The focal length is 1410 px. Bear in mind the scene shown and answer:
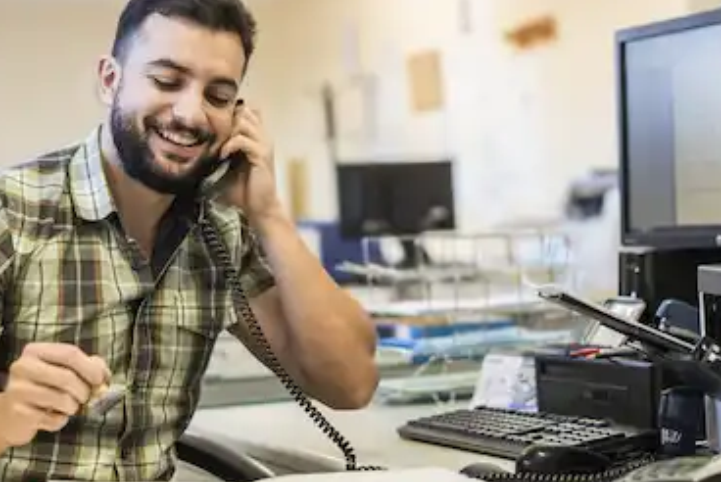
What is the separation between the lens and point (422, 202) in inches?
176

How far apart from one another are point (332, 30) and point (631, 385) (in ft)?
19.4

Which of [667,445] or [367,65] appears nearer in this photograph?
[667,445]

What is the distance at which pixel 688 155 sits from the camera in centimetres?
181

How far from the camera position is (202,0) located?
169 centimetres

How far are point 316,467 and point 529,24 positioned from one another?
4130 millimetres

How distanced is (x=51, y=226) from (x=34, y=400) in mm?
380

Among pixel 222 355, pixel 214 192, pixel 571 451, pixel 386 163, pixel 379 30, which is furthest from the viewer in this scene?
pixel 379 30

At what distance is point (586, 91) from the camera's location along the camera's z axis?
5.31 metres

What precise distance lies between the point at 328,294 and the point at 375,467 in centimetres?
29

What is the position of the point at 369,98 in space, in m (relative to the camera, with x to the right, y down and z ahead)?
(0.04, -0.72, 7.08)

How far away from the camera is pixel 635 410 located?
166 centimetres

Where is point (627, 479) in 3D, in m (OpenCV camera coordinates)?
(0.25, 0.22, 1.30)

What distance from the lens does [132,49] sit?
5.54ft

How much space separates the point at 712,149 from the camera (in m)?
1.77

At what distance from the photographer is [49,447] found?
1614 millimetres

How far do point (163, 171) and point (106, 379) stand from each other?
439 millimetres

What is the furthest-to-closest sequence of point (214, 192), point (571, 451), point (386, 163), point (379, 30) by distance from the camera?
point (379, 30) → point (386, 163) → point (214, 192) → point (571, 451)

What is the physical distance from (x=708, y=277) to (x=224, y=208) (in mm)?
635

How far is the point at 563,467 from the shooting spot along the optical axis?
1.49m

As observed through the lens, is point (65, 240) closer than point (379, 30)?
Yes

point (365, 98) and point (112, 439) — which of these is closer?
point (112, 439)

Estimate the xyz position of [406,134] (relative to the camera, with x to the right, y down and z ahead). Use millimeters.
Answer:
(220, -510, 6714)
